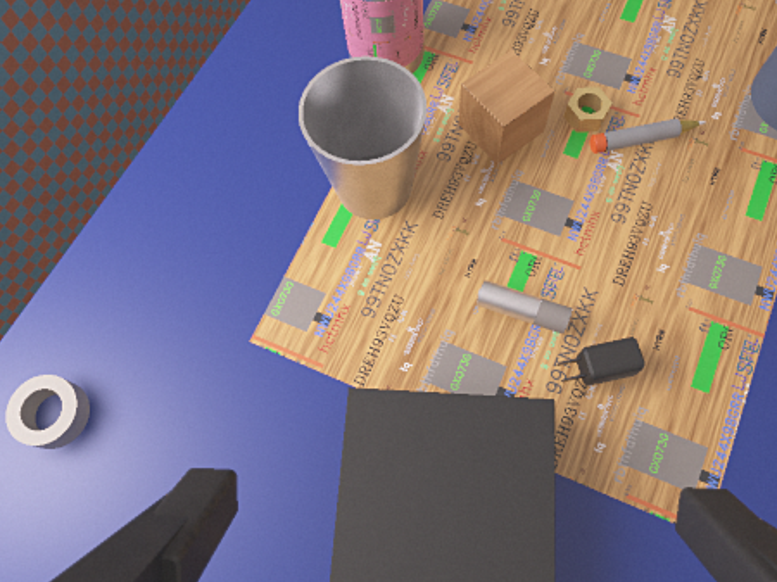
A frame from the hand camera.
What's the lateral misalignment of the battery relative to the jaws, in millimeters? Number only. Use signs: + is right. 76
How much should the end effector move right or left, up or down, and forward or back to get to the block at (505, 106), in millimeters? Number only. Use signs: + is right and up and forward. (64, 128, 415)
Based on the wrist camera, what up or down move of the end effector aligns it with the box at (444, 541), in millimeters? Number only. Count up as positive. -153
